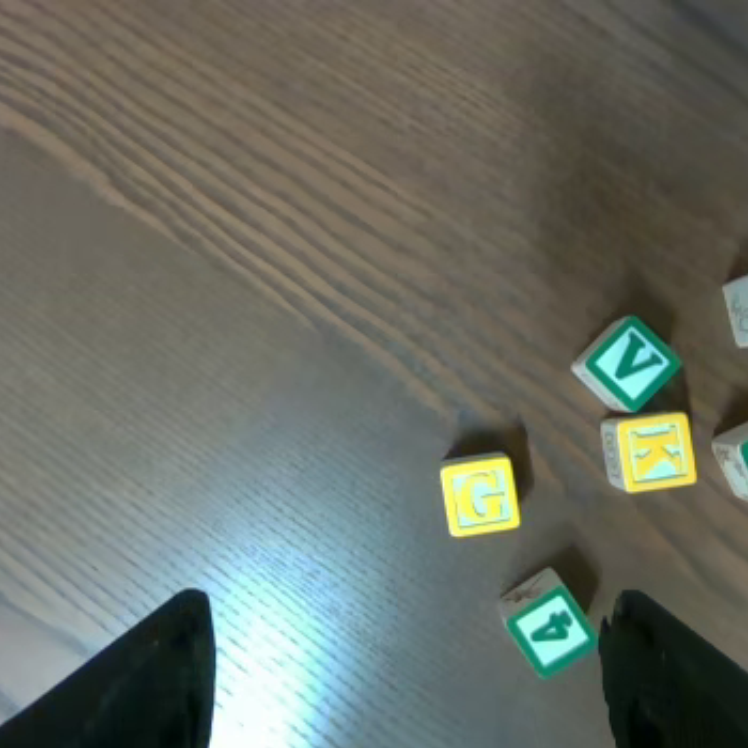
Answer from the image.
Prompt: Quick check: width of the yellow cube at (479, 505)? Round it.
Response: Around 3 centimetres

